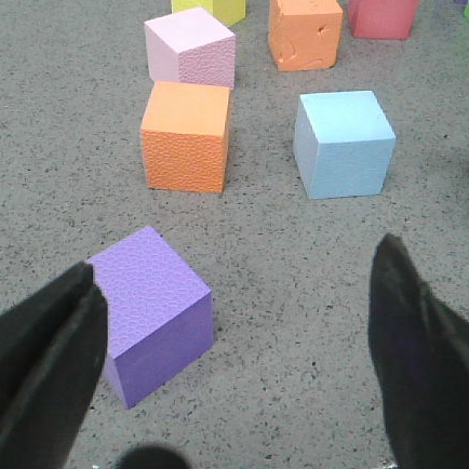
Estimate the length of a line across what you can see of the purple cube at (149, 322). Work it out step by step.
Actual size ≈ 8.1 cm
Endpoints: (99, 253), (182, 367)
Size in pixels = √((182 - 99)² + (367 - 253)²) = 141 px
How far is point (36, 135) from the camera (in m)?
0.45
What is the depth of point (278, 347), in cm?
32.3
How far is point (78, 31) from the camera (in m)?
0.58
